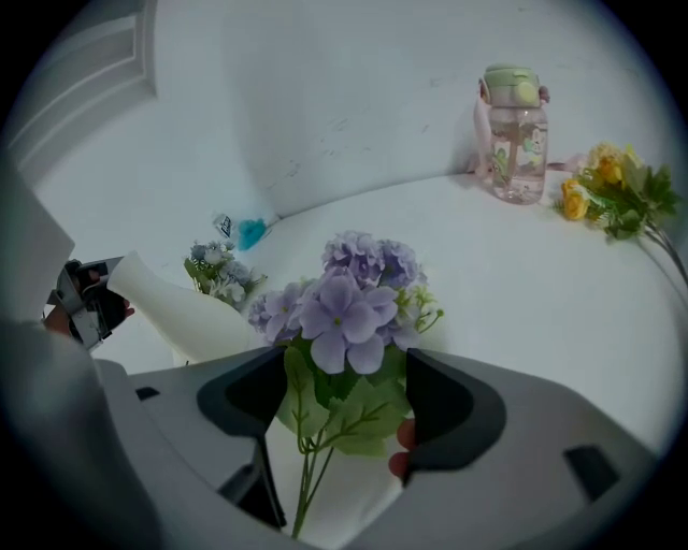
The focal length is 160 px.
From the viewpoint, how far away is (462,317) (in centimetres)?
12.1

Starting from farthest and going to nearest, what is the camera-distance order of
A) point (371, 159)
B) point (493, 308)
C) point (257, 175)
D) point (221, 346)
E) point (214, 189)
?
1. point (214, 189)
2. point (257, 175)
3. point (371, 159)
4. point (221, 346)
5. point (493, 308)

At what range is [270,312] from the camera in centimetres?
9.0

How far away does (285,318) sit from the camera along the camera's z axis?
85 mm

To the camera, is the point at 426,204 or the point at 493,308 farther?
the point at 426,204

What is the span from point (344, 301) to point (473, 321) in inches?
4.74

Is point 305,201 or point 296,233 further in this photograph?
point 305,201

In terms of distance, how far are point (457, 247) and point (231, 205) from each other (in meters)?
0.814

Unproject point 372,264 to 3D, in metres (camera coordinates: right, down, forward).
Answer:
(0.014, -0.004, 0.082)

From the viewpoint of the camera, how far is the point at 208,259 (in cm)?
25.8

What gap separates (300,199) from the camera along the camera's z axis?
1.620 feet

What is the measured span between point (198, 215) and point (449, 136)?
0.829 m

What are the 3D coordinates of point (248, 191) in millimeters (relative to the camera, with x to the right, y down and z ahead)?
(-371, -309, 535)

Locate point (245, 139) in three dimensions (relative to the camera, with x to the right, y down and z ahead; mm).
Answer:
(-296, -396, 357)

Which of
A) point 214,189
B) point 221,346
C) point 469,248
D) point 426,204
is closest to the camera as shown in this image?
point 469,248

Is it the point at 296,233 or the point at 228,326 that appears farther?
the point at 296,233

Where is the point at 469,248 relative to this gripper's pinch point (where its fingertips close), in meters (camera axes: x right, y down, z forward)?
(0.147, -0.080, 0.051)

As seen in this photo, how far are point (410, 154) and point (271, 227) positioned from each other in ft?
1.705

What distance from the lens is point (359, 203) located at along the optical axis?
358 millimetres

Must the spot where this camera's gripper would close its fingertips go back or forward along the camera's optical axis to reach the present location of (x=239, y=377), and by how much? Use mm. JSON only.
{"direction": "back", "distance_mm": 58}

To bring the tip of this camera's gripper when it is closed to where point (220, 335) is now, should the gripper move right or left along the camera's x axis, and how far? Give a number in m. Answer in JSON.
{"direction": "left", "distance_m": 0.166}

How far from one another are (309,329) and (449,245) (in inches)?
7.25

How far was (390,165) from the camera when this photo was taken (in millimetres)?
322

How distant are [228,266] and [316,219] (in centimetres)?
24.0

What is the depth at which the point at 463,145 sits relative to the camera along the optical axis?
0.225 metres

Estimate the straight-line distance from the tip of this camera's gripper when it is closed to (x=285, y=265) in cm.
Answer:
25.7

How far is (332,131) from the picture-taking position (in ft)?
0.974
